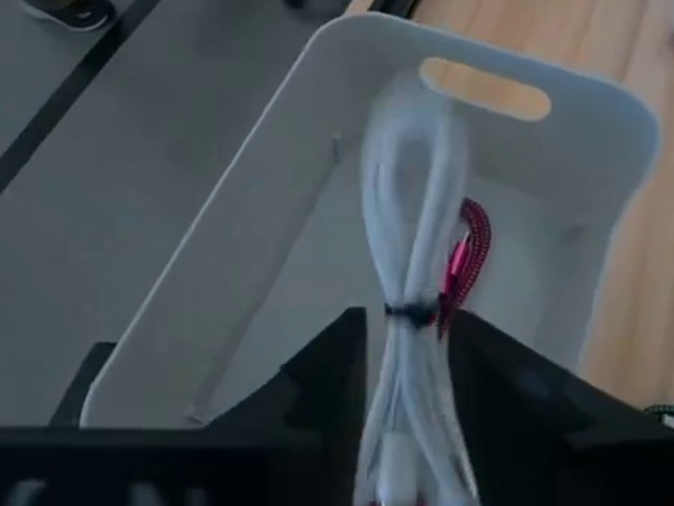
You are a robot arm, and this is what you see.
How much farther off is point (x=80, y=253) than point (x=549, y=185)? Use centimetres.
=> 97.7
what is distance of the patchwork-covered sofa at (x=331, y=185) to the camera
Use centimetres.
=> can't see any patchwork-covered sofa
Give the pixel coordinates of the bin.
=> (x=554, y=199)
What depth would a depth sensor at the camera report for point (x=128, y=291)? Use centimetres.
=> 117.0
